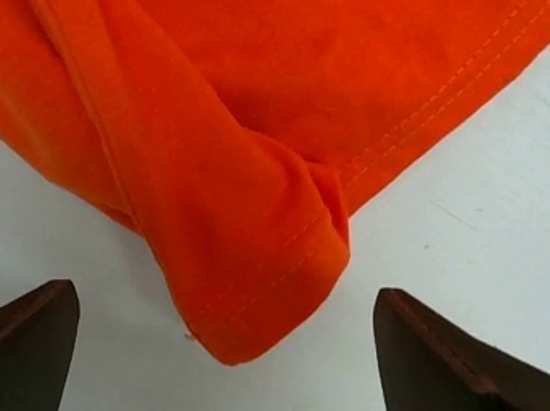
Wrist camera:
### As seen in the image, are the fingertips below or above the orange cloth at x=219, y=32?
below

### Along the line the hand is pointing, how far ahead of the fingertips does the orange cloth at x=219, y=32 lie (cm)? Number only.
8.1

